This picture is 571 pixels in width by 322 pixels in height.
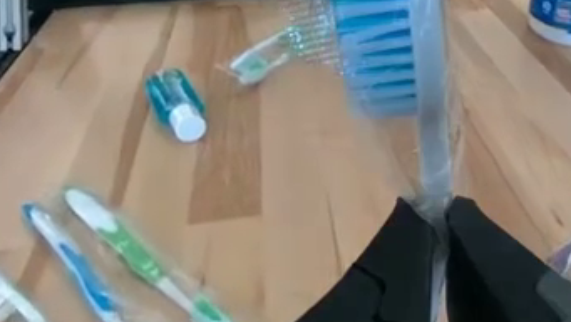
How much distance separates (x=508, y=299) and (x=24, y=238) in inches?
13.93

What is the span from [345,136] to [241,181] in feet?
0.286

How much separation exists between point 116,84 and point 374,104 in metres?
0.456

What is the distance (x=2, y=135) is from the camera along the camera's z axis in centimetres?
46.6

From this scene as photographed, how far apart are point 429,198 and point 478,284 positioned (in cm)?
2.6

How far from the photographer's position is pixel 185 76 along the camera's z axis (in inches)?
19.04

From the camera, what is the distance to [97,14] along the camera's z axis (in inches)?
26.11

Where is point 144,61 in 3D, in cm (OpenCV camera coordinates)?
(-13.3, -9.7, 55.3)

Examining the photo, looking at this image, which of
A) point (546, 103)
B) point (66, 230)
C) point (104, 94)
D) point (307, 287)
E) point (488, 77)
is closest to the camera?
point (307, 287)

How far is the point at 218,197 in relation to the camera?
377mm

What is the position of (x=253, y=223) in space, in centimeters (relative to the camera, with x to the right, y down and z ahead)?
(-1.8, 3.9, 35.2)

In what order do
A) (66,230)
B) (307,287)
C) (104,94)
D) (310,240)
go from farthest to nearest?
(104,94) > (66,230) > (310,240) > (307,287)

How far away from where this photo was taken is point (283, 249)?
33.1cm

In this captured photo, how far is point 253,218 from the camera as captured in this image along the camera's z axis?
0.356m

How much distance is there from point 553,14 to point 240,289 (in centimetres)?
40.1

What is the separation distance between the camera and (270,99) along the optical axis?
0.472 meters

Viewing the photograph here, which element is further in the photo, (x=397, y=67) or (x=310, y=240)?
(x=310, y=240)

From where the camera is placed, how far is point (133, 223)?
0.365m

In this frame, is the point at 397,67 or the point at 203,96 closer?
the point at 397,67

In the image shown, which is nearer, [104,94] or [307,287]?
[307,287]

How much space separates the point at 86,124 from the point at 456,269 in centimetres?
42.7

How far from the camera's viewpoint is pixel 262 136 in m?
0.428

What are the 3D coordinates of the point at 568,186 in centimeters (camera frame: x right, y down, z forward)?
(19.0, 1.8, 34.2)
